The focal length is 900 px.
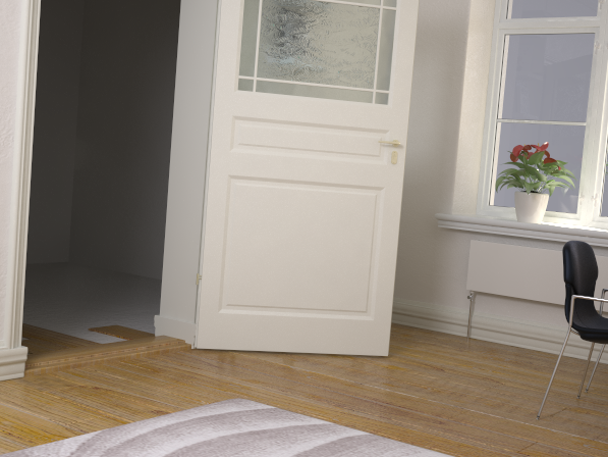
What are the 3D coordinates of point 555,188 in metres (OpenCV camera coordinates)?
(1.71, -0.27, 6.04)

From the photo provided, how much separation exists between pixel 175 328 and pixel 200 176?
2.81ft

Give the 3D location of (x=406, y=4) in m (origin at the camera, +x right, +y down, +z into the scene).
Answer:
(0.57, -1.23, 4.96)

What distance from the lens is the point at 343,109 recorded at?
495 cm

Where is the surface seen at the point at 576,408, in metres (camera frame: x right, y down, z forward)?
(1.31, 0.86, 4.26)

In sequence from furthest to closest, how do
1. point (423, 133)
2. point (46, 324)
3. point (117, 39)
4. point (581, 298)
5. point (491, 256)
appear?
1. point (117, 39)
2. point (423, 133)
3. point (491, 256)
4. point (46, 324)
5. point (581, 298)

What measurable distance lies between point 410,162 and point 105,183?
3160 mm

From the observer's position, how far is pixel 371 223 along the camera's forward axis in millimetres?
5033

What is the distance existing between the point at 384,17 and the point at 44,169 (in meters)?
4.27

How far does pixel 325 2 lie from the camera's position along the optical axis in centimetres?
491

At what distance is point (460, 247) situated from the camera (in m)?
6.03

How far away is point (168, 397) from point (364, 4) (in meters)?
2.37

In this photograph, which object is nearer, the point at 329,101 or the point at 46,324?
the point at 329,101

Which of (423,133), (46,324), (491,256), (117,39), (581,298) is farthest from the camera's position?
(117,39)

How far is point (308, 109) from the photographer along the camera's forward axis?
4.93 metres

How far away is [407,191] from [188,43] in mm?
2009

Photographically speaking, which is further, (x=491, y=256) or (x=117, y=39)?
(x=117, y=39)

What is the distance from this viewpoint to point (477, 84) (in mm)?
6160

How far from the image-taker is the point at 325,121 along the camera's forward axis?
4.94 meters

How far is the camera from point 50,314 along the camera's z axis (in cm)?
577

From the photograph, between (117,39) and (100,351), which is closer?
(100,351)

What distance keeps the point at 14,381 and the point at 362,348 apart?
1.90 metres

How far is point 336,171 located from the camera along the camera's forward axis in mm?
4975
